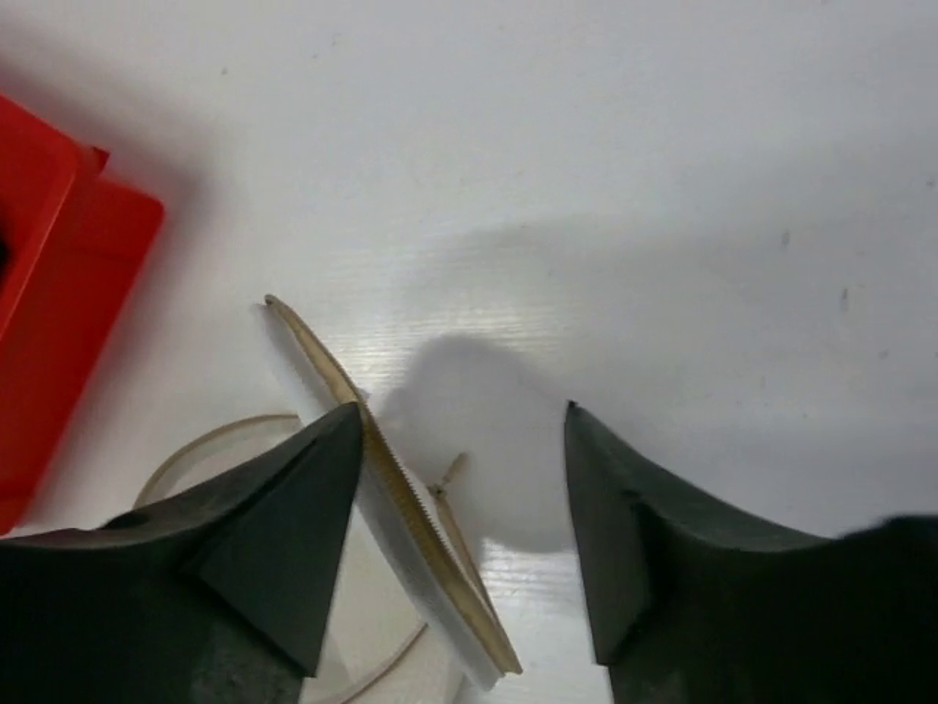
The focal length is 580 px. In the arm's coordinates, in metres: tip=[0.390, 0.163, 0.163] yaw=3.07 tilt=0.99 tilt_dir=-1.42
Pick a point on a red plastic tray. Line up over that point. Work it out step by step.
Red plastic tray: pixel (76, 231)
Going straight down, the gripper lands at: (570, 408)
Offset right in the picture ≈ -0.263 m
Offset up in the picture ≈ 0.096 m
Picture right, in the arm's axes = (cos(yaw), sin(yaw)) = (cos(3.07), sin(3.07)) = (-0.997, 0.072)
Picture up, in the arm's axes = (-sin(yaw), cos(yaw)) = (-0.072, -0.997)
Move = offset right * picture right + offset up * picture up = -0.263 * (-0.997, 0.072) + 0.096 * (-0.072, -0.997) = (0.255, -0.115) m
Goal = tip + move = (0.390, 0.163) + (0.255, -0.115) = (0.645, 0.048) m
Distance to move = sqrt(0.255^2 + (-0.115)^2) = 0.280 m
Lined up before the move (within 0.02 m)? 0.280 >= 0.02, so no
